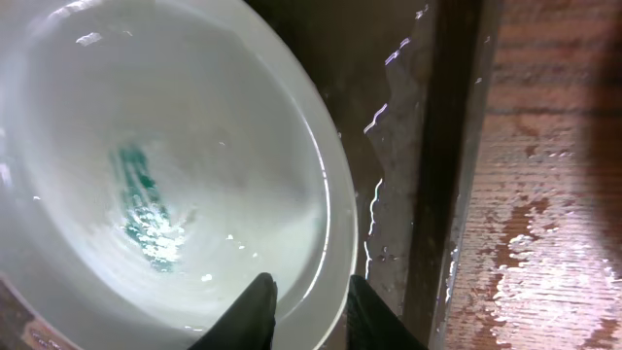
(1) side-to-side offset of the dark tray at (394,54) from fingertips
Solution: Approximately 29 mm to the right.
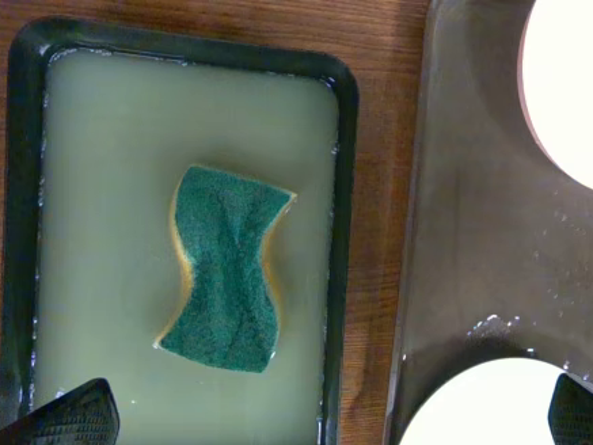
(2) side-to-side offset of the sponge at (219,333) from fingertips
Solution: Approximately 72 mm to the left.
